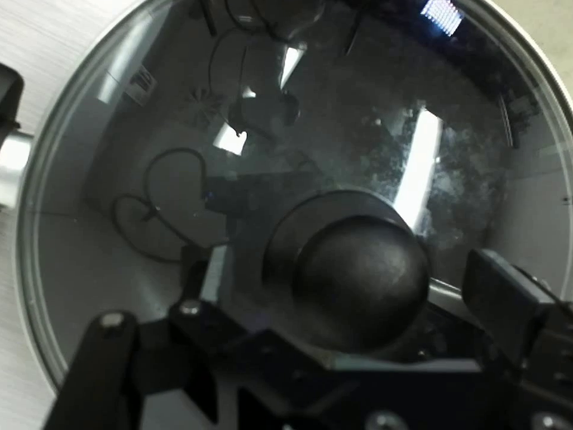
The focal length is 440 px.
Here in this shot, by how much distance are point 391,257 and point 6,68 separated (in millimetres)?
168

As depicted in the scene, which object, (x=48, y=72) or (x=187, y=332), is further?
(x=48, y=72)

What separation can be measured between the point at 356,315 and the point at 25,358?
0.779ft

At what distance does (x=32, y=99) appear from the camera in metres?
0.257

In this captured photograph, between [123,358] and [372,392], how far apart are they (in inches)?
2.12

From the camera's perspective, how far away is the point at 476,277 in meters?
0.158

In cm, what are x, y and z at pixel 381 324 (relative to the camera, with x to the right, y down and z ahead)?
(3.0, 3.5, 14.3)

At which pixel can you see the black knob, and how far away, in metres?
[360,283], 0.141 metres

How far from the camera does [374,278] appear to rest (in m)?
0.141

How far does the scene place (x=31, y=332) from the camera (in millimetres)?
176

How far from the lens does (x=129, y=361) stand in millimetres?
97

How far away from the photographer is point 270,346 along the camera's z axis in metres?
0.096

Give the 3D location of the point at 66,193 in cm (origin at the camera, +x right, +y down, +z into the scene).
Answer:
(-9.5, -0.9, 18.5)

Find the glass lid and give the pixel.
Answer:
(295, 156)

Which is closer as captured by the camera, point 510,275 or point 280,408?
point 280,408

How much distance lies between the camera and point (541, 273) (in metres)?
0.209

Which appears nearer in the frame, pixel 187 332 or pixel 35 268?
pixel 187 332

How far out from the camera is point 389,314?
142mm

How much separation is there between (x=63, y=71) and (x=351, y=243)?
0.216m
